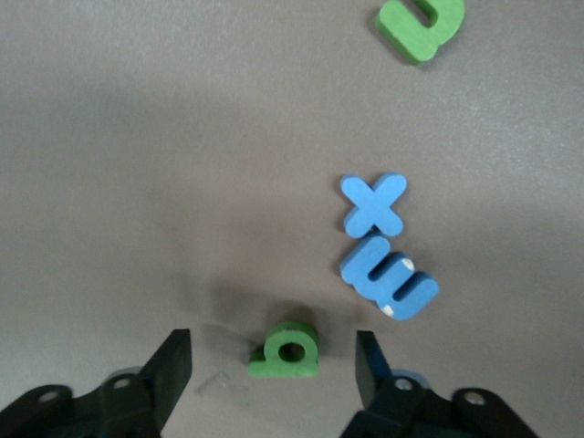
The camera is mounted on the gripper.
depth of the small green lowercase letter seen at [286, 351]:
16 cm.
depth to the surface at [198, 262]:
15 cm.
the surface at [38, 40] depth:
13 cm.
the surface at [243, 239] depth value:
15 cm.
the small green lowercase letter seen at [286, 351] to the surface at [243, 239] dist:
6 cm.
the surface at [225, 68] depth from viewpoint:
13 cm.
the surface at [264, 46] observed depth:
13 cm.
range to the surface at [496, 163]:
14 cm.
